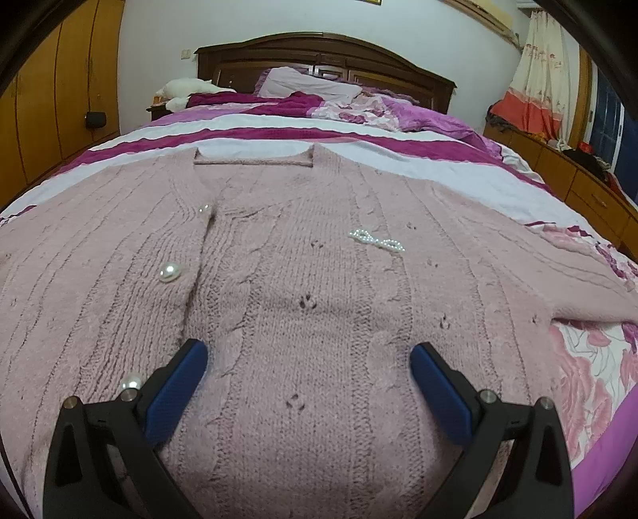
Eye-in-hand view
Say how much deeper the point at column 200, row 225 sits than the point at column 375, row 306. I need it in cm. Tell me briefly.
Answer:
It's 3.7 cm farther away.
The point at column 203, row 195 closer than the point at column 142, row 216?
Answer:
no
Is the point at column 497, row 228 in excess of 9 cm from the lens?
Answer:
yes
